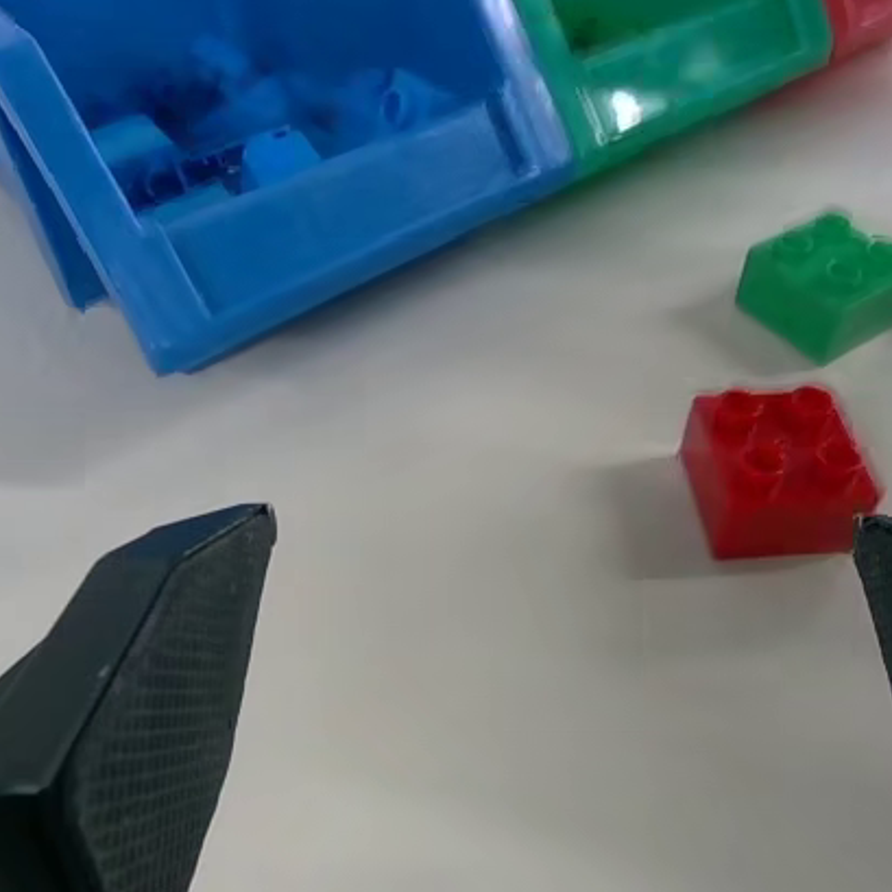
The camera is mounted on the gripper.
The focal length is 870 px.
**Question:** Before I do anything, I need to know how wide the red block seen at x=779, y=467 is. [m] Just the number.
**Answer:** 0.039

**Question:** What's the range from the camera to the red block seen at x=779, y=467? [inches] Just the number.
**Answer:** 6.9

